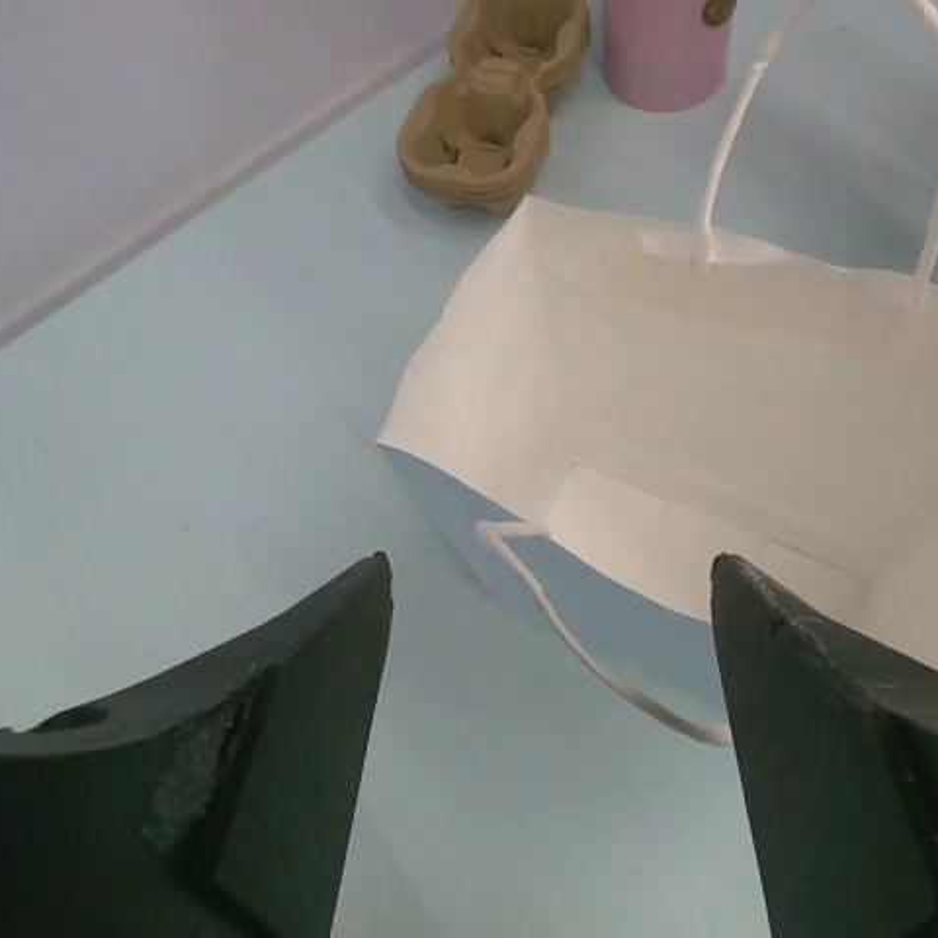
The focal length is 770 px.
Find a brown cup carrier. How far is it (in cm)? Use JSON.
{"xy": [473, 141], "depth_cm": 61.0}
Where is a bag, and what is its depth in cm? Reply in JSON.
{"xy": [638, 399], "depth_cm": 40.3}
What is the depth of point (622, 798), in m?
0.45
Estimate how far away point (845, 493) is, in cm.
39.9
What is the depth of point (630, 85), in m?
0.62
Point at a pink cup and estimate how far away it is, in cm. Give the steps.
Location: (663, 43)
Endpoints: (604, 55), (725, 55)
Size in the image = 725 - 604 = 121 px
Real size: about 9.7 cm
Depth = focal length * real size / size in the image = 770 * 9.7 / 121 = 61.7 cm
